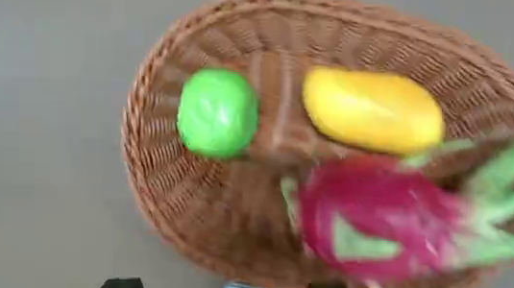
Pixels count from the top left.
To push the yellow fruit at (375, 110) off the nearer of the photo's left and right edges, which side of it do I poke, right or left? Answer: Left.
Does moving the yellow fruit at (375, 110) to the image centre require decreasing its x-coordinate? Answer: Yes.
